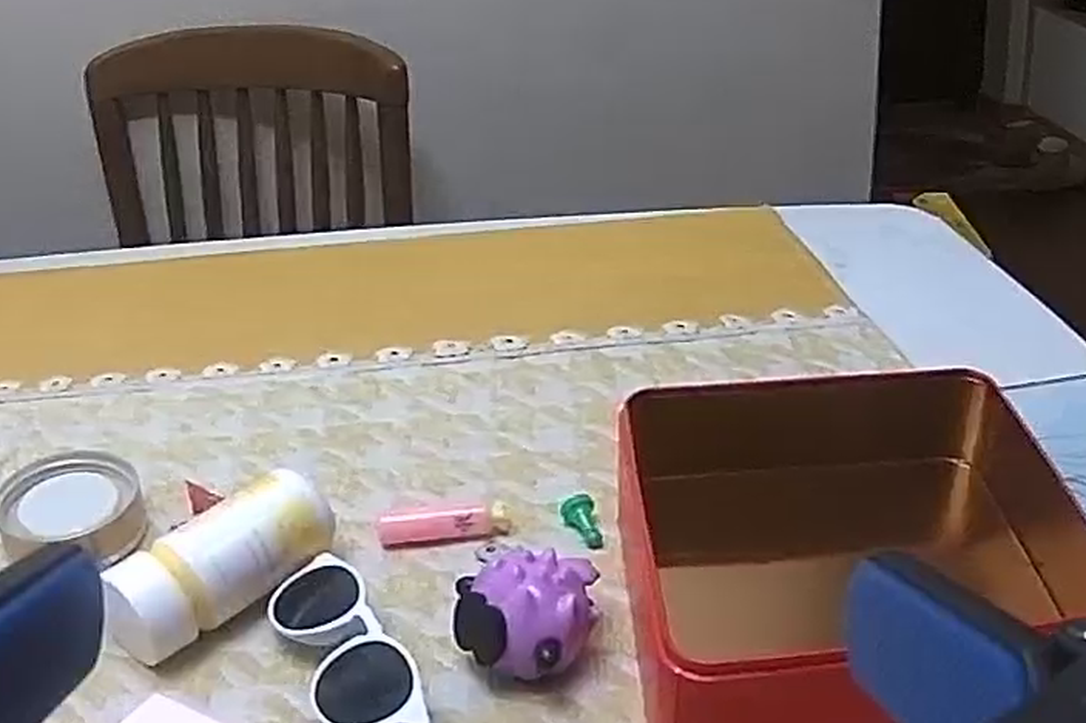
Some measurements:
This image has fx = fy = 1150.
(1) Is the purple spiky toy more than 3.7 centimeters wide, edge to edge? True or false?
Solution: True
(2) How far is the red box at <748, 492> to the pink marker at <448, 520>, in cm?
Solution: Approximately 14.5 centimeters
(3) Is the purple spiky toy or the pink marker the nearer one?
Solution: The purple spiky toy
